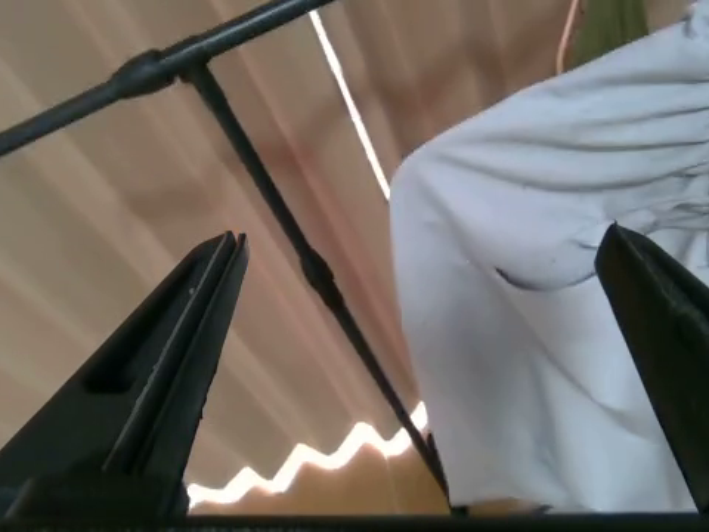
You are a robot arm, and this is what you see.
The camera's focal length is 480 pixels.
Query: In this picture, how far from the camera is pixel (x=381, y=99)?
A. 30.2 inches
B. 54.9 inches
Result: A.
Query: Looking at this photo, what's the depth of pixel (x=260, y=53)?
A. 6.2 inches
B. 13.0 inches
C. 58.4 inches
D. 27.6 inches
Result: D.
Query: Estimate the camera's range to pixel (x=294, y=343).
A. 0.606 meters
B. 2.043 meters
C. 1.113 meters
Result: C.
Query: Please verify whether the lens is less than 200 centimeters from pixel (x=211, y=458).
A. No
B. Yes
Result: B.
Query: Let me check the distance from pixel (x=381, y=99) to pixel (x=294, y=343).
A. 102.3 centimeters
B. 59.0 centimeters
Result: B.
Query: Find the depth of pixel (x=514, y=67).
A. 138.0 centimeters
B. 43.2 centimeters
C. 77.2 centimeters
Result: C.
